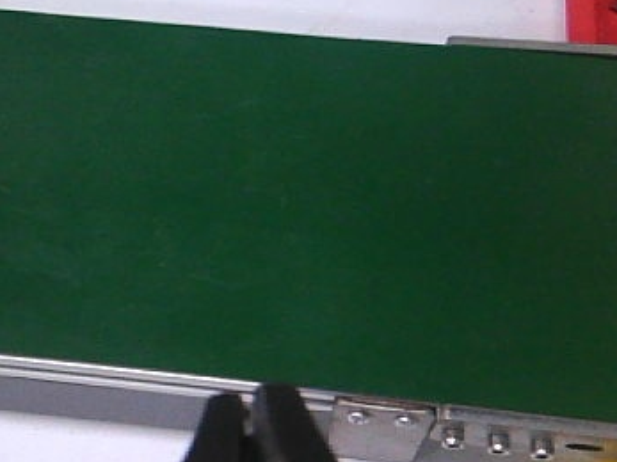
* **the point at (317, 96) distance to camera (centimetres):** 34.5
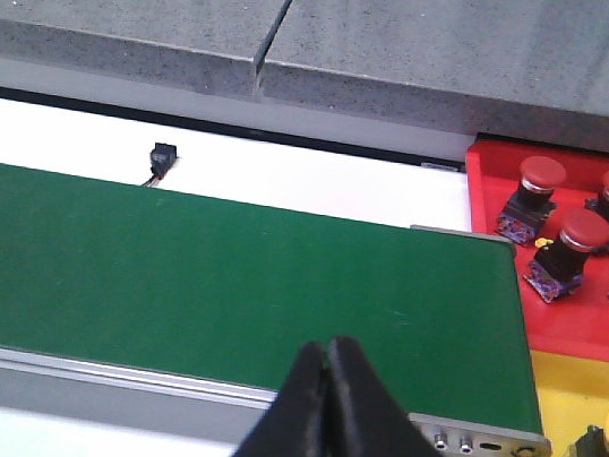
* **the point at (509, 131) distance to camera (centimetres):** 52.6
